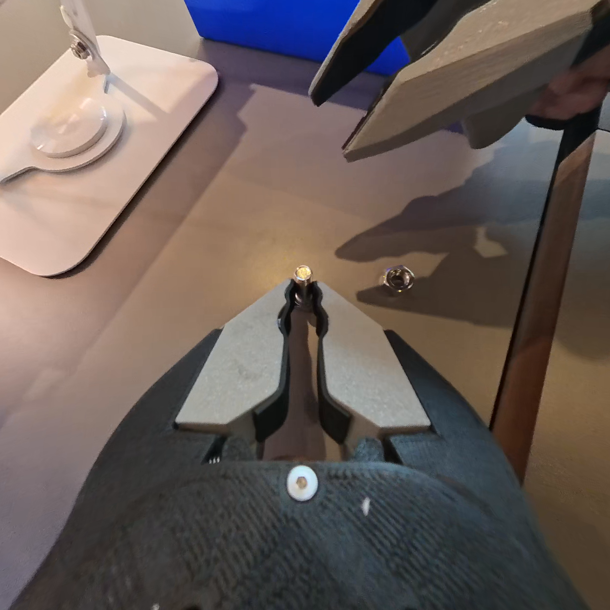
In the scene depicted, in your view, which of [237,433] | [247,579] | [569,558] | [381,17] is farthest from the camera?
[569,558]

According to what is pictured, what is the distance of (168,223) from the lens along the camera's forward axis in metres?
0.19

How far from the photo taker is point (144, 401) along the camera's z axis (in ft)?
0.23

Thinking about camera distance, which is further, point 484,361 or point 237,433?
point 484,361

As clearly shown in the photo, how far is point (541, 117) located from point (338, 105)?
137mm

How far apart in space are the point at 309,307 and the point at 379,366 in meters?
0.08

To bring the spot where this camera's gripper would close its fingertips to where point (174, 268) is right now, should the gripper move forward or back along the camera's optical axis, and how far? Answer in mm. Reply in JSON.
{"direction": "forward", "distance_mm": 23}

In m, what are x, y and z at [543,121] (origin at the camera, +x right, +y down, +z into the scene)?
(0.134, -0.103, 0.144)

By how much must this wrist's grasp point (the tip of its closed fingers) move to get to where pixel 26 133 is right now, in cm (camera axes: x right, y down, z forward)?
(-23.5, -13.1, 6.4)

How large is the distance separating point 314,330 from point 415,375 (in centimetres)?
8.4

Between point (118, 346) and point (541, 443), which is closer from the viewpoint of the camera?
point (541, 443)

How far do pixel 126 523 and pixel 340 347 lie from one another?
0.07 metres

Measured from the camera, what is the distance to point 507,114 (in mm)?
98

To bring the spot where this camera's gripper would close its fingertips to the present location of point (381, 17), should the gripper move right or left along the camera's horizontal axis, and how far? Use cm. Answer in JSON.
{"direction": "right", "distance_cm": 2.7}

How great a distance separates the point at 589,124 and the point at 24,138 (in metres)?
0.45

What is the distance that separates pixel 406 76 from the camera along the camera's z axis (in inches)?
3.02

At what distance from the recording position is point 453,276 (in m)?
0.16

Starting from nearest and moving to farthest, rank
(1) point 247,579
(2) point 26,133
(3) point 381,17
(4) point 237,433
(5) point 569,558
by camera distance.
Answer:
(1) point 247,579 < (4) point 237,433 < (3) point 381,17 < (5) point 569,558 < (2) point 26,133

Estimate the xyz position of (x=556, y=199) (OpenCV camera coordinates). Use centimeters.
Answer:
(16.9, -7.1, 17.2)

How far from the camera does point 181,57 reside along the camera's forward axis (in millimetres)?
235

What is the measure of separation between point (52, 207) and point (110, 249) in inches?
2.47

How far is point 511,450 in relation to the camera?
0.13 meters

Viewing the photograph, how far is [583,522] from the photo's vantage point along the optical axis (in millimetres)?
120

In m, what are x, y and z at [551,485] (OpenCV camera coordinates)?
(0.120, 0.088, 0.125)

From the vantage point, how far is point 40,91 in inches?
9.13

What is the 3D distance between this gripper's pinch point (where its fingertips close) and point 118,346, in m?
0.12

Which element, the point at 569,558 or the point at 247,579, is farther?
the point at 569,558
